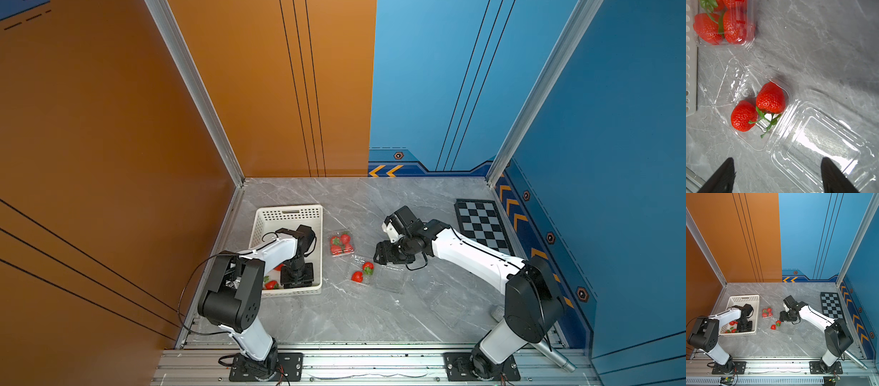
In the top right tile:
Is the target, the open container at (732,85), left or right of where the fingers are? Left
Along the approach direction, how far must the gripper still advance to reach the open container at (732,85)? 14.0 cm
